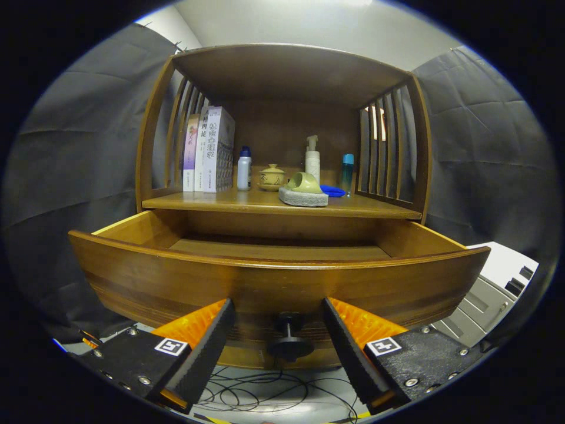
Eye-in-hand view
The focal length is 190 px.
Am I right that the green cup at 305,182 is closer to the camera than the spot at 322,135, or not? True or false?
true

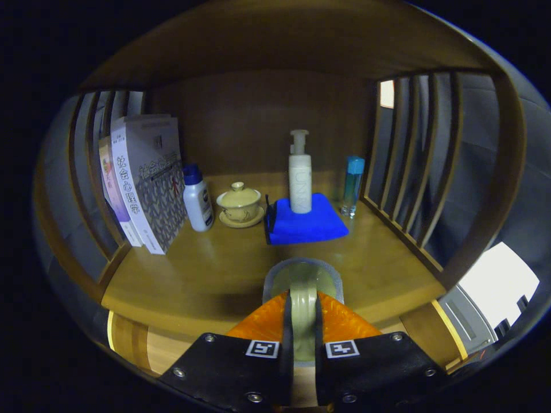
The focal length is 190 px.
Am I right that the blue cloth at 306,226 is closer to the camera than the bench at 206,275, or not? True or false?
false

